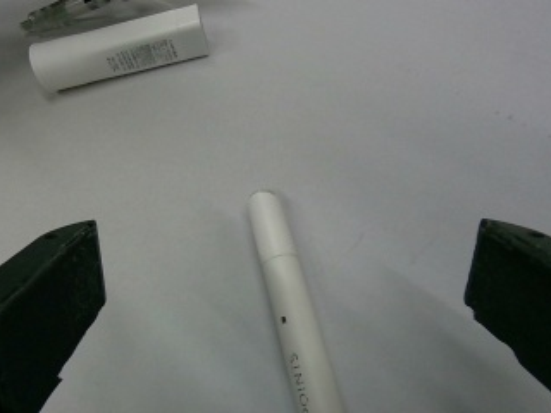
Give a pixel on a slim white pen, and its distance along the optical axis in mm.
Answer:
(290, 302), 114 mm

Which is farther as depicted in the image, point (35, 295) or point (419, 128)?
point (419, 128)

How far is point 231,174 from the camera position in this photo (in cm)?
15.5

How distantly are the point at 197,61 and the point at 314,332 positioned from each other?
0.152 metres

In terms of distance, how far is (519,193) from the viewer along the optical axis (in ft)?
0.452

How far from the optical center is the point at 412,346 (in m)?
0.115

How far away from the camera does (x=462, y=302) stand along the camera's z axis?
12.1 cm

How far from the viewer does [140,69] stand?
192 millimetres

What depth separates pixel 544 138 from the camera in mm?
148

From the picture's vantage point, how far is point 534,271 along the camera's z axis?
0.072 metres

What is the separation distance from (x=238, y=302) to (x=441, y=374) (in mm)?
65

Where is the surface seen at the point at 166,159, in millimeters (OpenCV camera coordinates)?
(-49, -21, 163)

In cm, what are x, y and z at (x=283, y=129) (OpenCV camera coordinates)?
(0.3, -3.3, 16.4)

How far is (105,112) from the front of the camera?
183 millimetres

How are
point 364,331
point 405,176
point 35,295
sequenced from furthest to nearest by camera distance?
point 405,176, point 364,331, point 35,295

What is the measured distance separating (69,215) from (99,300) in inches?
3.46

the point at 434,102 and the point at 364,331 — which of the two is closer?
the point at 364,331

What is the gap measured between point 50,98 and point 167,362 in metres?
0.159
